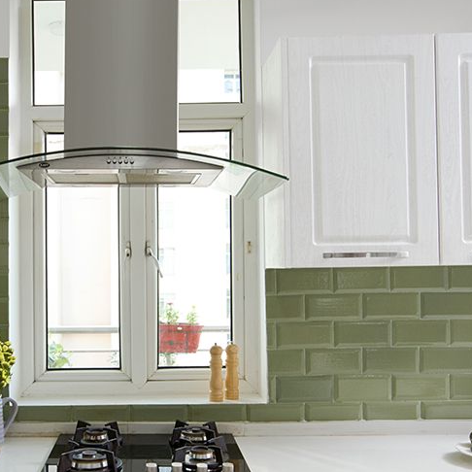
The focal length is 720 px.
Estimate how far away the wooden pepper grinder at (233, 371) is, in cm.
266.8
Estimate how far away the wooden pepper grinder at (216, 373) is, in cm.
266.4
